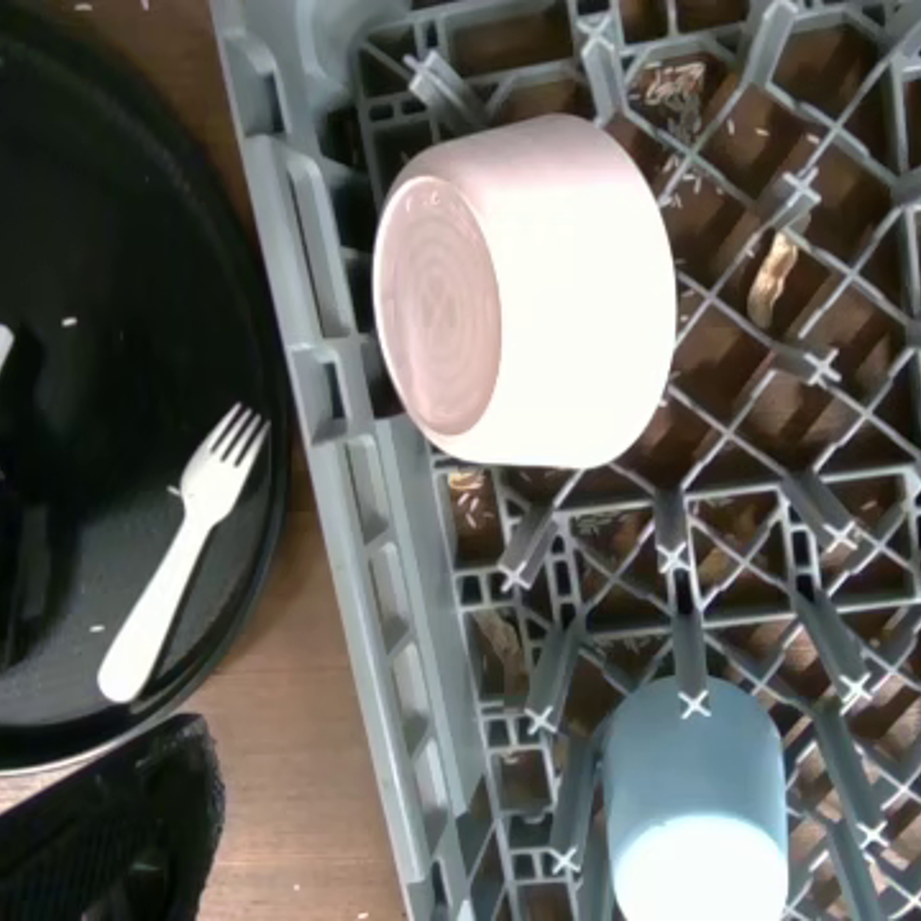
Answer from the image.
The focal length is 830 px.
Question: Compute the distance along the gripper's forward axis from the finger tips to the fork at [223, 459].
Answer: 263 millimeters

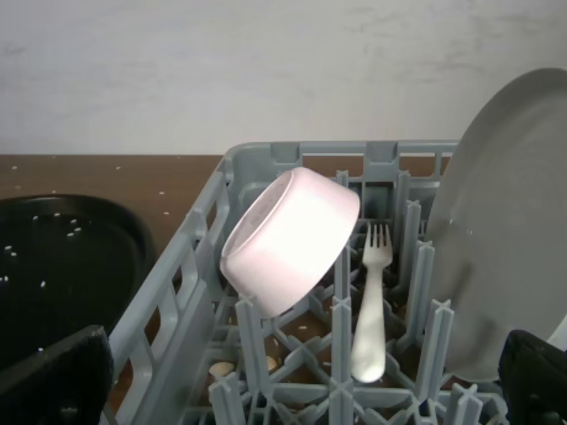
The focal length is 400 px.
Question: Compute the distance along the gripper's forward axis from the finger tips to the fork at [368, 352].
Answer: 123 millimeters

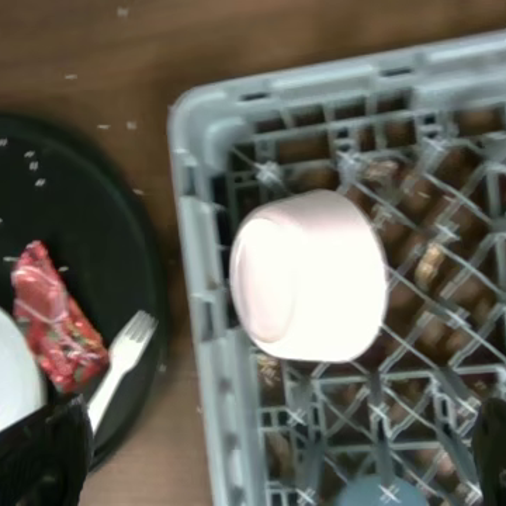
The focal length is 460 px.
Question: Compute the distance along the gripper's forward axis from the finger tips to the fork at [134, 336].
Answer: 262 millimeters

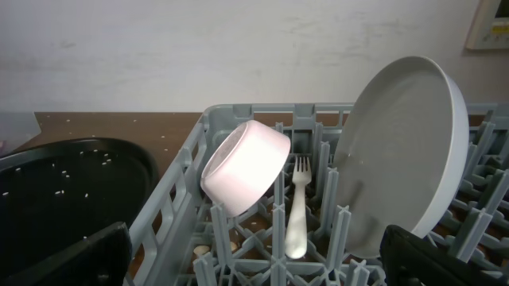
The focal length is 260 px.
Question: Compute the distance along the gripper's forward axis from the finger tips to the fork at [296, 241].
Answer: 121 millimeters

